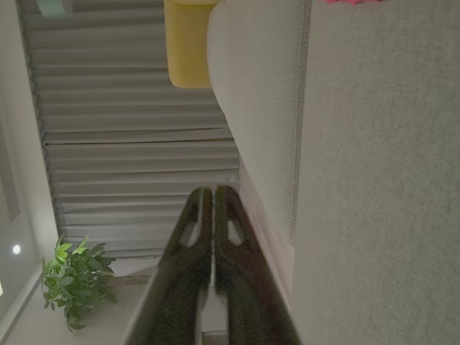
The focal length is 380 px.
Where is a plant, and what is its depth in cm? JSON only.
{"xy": [75, 276], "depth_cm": 326.2}
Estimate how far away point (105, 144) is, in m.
3.833
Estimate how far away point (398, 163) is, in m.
0.203
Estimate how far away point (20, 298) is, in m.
3.650
